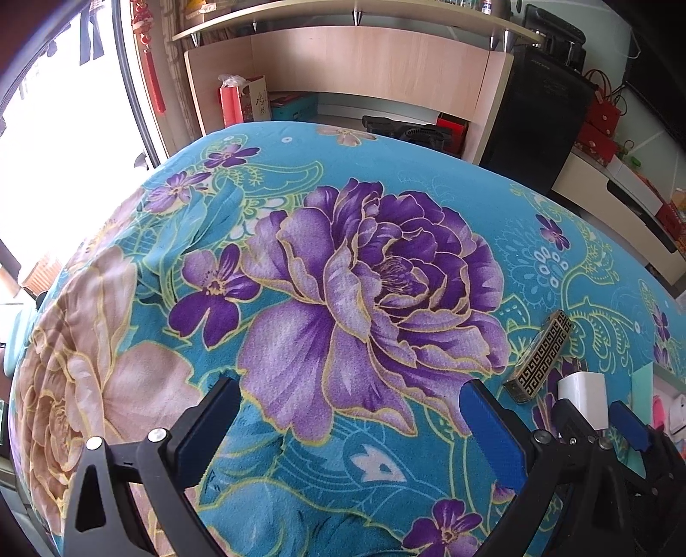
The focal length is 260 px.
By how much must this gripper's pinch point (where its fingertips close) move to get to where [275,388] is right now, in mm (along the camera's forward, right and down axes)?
(2, -39, 12)

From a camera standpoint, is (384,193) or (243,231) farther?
(384,193)

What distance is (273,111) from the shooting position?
1046 millimetres

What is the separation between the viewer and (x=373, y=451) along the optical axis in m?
0.118

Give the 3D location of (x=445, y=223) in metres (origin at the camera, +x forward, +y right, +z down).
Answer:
(0.203, 0.082, -0.065)

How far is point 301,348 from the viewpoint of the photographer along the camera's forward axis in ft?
0.477

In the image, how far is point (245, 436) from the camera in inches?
4.62

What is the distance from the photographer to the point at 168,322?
0.146 meters

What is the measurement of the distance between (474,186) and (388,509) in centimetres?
28.5

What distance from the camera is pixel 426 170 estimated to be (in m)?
0.245

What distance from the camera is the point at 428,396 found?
0.135 m

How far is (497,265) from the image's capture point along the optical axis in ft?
0.602

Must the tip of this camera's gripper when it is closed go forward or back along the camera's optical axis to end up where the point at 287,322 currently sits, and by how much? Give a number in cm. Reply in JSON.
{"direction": "forward", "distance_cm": 2.3}

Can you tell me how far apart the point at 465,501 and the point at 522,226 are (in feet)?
0.768

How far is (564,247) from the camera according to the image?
197 mm

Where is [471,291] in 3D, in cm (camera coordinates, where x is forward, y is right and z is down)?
(17.2, 8.7, -0.8)

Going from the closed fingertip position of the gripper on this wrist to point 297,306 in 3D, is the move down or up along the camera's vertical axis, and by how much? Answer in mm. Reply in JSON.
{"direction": "up", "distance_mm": 32}

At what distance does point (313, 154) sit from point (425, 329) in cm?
21.7

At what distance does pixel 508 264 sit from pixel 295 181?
0.202 meters

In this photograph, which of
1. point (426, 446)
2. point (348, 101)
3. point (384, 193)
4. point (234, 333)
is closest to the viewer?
point (426, 446)

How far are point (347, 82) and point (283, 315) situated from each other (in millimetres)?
1363

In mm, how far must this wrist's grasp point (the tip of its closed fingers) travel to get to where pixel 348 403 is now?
18

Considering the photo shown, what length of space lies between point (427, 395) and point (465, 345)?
4.1 centimetres

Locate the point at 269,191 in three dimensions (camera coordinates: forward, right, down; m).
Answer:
(0.215, -0.070, -0.099)

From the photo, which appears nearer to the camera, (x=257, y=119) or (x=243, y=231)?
(x=243, y=231)

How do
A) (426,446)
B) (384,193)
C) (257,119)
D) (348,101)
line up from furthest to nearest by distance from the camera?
(348,101) → (257,119) → (384,193) → (426,446)
